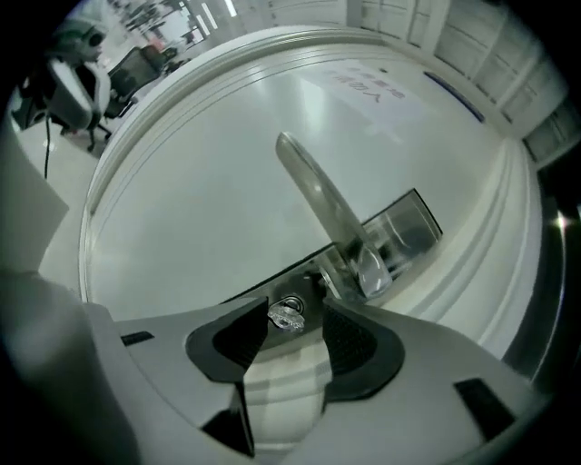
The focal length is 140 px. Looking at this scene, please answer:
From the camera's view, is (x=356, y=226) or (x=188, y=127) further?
(x=188, y=127)

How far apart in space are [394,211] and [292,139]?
13.3 cm

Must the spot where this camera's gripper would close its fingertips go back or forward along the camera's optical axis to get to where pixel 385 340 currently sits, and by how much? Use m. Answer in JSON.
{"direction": "back", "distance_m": 0.061}

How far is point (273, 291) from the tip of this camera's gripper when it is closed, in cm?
3.0

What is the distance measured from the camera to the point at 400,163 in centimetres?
14.9

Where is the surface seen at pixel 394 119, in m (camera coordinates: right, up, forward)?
(0.180, 0.195, 0.167)

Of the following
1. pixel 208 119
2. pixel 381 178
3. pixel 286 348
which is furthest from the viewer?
pixel 208 119

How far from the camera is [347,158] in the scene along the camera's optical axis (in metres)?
0.161

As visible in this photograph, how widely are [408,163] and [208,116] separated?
404mm

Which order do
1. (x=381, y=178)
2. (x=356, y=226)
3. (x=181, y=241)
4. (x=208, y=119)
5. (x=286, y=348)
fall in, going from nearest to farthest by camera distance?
(x=356, y=226) → (x=286, y=348) → (x=381, y=178) → (x=181, y=241) → (x=208, y=119)

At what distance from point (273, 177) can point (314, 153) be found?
6.4 cm

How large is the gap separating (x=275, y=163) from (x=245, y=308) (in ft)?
0.557

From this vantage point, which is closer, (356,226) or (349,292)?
(356,226)

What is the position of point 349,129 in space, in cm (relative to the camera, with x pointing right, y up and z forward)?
(8.6, 15.3, 17.1)

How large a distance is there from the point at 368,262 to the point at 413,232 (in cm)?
11.1

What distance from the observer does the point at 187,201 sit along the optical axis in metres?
0.183

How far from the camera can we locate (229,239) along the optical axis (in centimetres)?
15.8

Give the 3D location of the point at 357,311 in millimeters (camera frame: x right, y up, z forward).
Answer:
(42, -52, 76)

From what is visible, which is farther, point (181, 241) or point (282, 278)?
point (181, 241)

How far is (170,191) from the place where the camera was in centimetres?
19.6

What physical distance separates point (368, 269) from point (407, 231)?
0.105m

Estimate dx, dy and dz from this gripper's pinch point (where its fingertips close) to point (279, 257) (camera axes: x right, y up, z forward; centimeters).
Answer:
(-0.7, 2.4, 3.9)

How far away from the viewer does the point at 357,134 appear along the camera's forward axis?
167mm

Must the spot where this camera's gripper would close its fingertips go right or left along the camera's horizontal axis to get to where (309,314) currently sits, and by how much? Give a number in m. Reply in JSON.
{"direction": "right", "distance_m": 0.024}

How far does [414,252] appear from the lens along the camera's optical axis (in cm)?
12.2

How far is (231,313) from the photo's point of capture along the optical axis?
74mm

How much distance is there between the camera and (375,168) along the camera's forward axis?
15.3 centimetres
